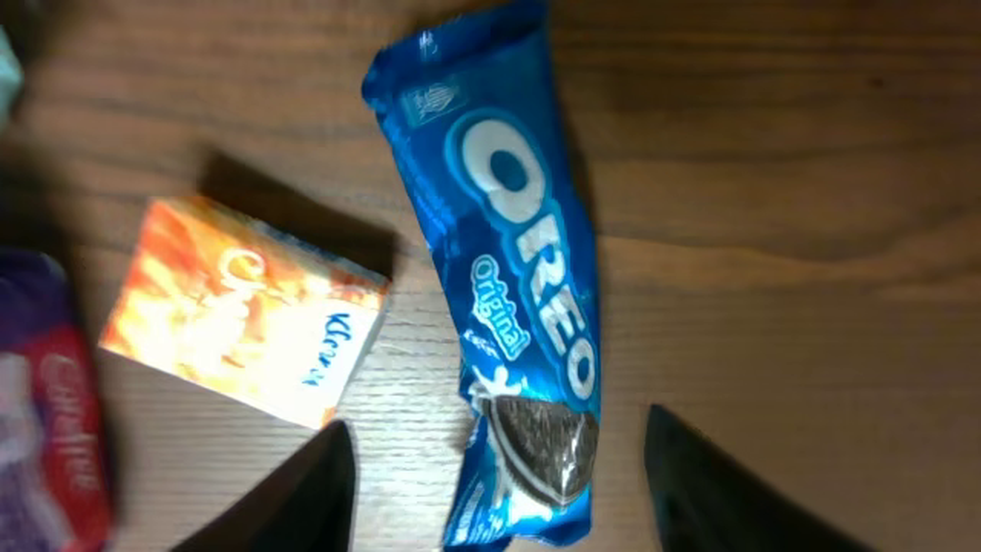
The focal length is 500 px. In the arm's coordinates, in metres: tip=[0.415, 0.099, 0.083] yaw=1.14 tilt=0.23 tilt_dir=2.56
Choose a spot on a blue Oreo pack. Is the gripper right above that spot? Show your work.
Blue Oreo pack: at (457, 91)
Going straight down, the gripper lands at: (480, 366)
Gap right in the image ≈ -0.007 m
Gap up in the image ≈ 0.074 m
Image right, in the arm's axes = (cos(yaw), sin(yaw)) = (cos(1.14), sin(1.14)) = (0.418, 0.909)
Image up, in the arm's axes = (-sin(yaw), cos(yaw)) = (-0.909, 0.418)
Move = gap right × image right + gap up × image up = -0.007 × (0.418, 0.909) + 0.074 × (-0.909, 0.418) = (-0.070, 0.025) m
Goal = tip + move = (0.415, 0.099) + (-0.070, 0.025) = (0.345, 0.124) m
Length of the move = √((-0.070)² + 0.025²) = 0.074 m
Lined up (within 0.02 m)? 0.074 ≥ 0.02, so no
